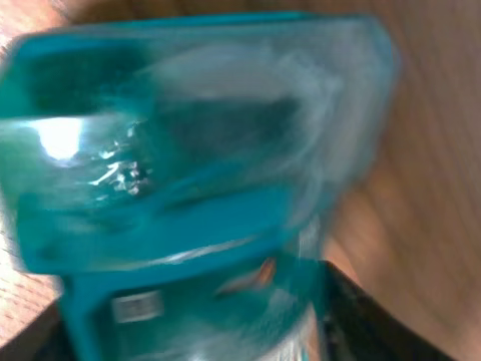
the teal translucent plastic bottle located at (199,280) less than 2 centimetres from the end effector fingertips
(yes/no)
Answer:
No.
